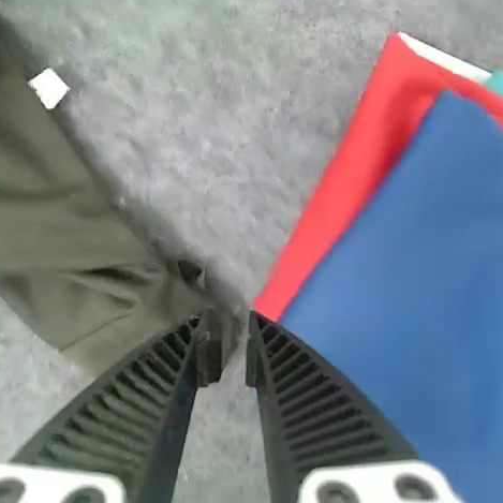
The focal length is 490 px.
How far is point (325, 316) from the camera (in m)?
0.20
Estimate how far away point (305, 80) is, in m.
0.25
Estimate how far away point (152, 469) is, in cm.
8.3
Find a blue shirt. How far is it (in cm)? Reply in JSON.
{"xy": [461, 289], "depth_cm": 19.8}
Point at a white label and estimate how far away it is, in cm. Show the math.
Pixel: (48, 89)
Opposite edges: (37, 75), (60, 101)
Apparent span = √((60 - 37)² + (101 - 75)²) = 35 px
Actual span ≈ 1.7 cm
Distance = focal length × actual span / apparent span = 490 × 1.7 / 35 = 23.8 cm
